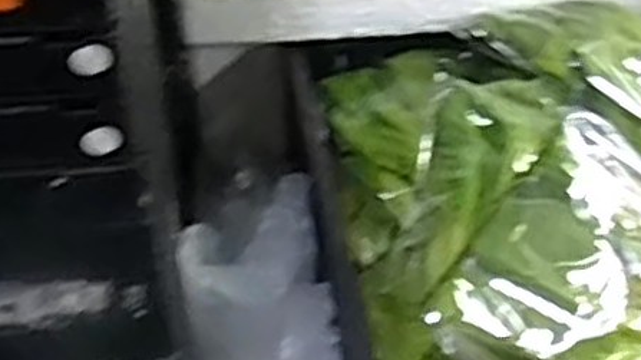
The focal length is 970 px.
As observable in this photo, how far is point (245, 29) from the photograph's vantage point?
986mm

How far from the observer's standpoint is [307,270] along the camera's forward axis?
2.885 ft

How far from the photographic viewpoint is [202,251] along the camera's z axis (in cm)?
83.7

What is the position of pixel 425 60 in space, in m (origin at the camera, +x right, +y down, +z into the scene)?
(0.115, -0.130, 1.055)

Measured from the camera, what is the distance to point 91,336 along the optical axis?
1.930ft

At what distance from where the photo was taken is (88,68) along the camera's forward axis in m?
0.487

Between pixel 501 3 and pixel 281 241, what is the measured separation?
352 mm

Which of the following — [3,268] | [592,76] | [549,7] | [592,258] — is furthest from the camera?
[549,7]

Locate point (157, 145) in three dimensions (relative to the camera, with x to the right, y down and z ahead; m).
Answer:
(-0.087, -0.018, 0.533)

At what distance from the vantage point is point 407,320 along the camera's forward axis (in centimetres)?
72.7

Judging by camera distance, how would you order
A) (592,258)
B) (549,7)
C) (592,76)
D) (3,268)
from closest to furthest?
(3,268) < (592,258) < (592,76) < (549,7)

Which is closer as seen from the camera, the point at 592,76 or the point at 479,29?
the point at 592,76

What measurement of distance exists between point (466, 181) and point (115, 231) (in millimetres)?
316

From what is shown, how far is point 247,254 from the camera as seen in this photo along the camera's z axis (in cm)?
85.7

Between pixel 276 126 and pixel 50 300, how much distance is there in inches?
22.43

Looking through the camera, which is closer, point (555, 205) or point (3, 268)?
point (3, 268)

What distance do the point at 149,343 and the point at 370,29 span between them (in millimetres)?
496

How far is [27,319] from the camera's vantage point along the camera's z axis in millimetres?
574

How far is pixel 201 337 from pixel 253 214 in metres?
0.185

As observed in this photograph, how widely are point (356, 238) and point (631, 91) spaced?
1.098 ft

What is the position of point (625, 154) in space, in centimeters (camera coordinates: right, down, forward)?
(22.1, -1.9, 68.1)

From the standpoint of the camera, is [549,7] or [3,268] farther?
[549,7]

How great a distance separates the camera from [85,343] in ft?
1.942
